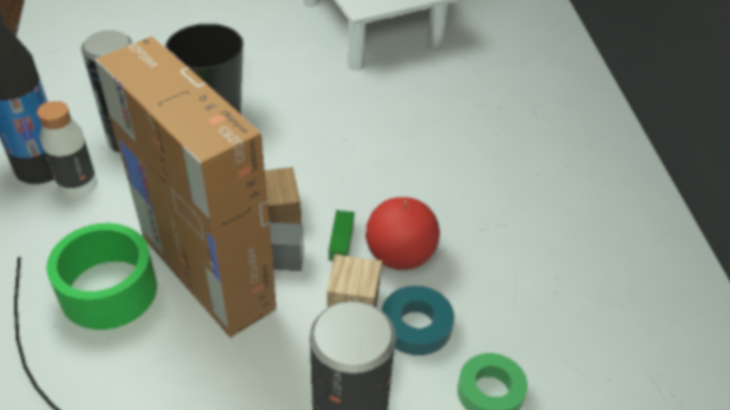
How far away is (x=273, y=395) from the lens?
0.699 meters

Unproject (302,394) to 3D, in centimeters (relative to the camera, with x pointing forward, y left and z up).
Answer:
(70.1, 5.6, -16.9)

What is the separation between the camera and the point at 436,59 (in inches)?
41.77

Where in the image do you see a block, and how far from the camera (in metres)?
(353, 281), 0.737 metres

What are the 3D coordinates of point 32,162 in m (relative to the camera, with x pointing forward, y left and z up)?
(0.855, 0.357, 0.046)

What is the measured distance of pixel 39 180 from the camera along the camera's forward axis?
87.4 cm

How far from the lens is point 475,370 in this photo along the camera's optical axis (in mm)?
703

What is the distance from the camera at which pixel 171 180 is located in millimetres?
657

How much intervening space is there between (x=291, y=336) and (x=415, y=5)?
0.463 metres

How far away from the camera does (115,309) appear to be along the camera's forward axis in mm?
728

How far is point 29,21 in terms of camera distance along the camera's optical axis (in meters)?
1.097

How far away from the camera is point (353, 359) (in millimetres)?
585

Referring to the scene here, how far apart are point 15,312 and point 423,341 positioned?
15.29 inches
